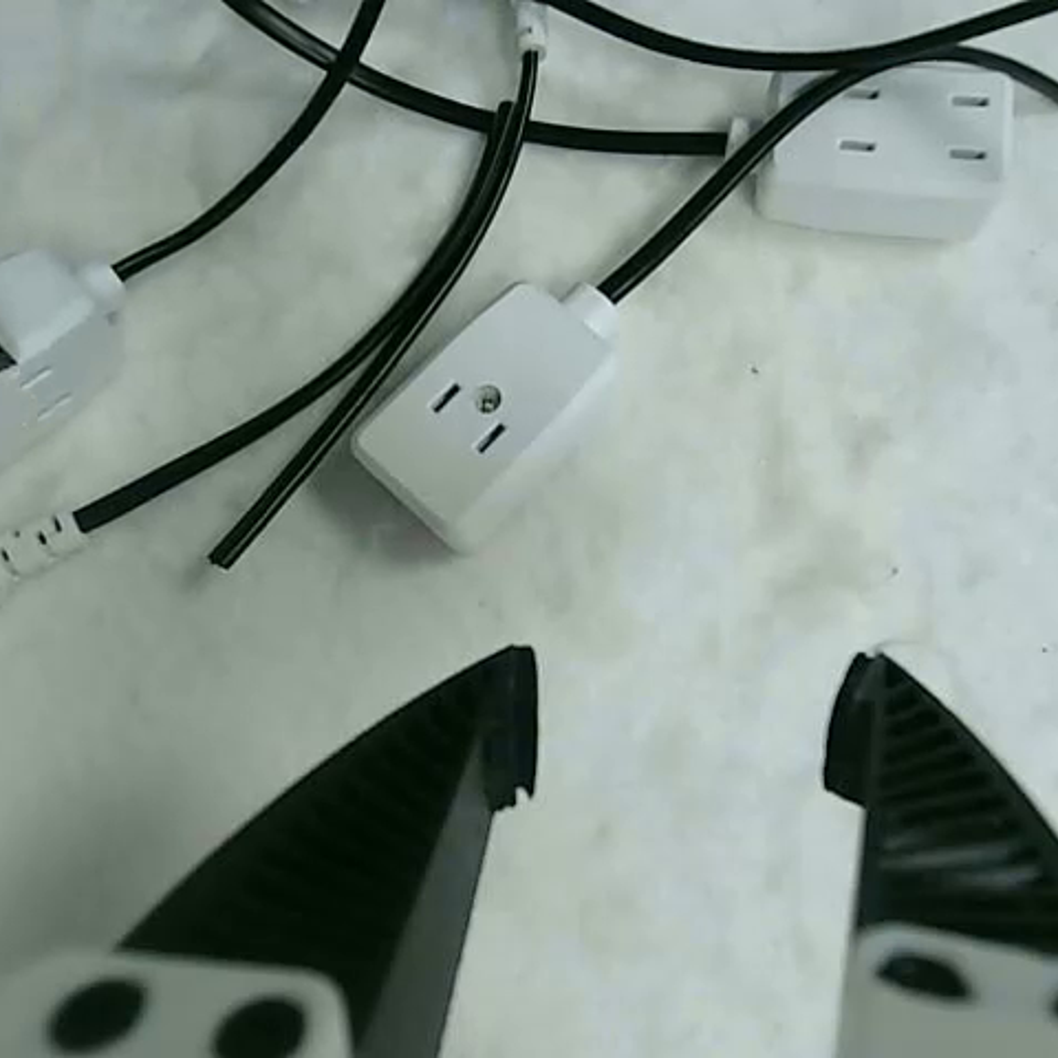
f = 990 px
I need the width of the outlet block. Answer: Approx. 44 mm
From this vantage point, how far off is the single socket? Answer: Approx. 189 mm
